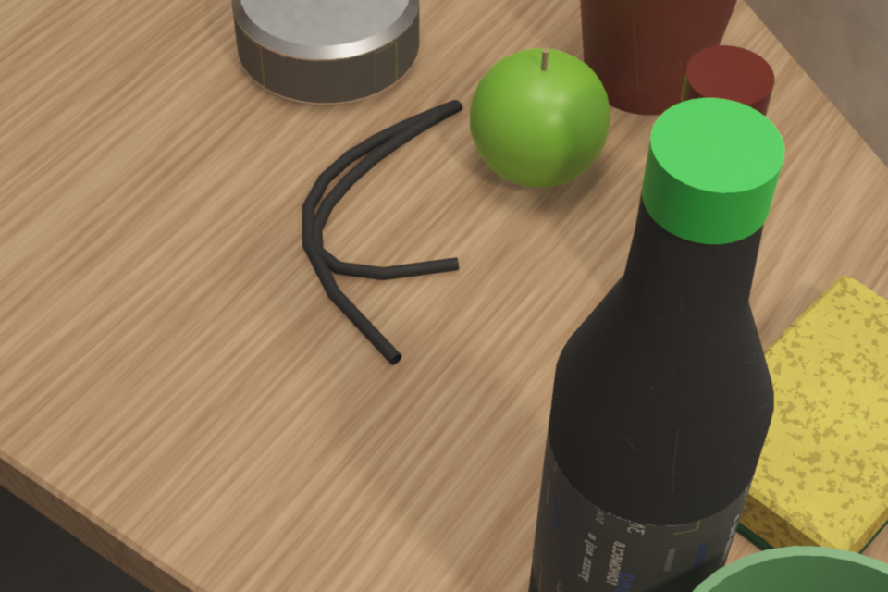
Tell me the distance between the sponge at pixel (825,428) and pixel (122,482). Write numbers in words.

twenty-six centimetres

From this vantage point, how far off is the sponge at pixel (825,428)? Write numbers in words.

fifty-three centimetres

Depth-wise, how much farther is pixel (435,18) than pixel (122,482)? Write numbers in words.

seventeen centimetres

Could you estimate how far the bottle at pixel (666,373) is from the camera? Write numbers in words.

thirty-seven centimetres

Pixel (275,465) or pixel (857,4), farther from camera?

pixel (857,4)

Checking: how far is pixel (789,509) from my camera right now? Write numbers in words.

fifty-one centimetres

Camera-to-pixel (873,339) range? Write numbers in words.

fifty-five centimetres

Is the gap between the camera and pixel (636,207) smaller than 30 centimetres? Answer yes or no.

no

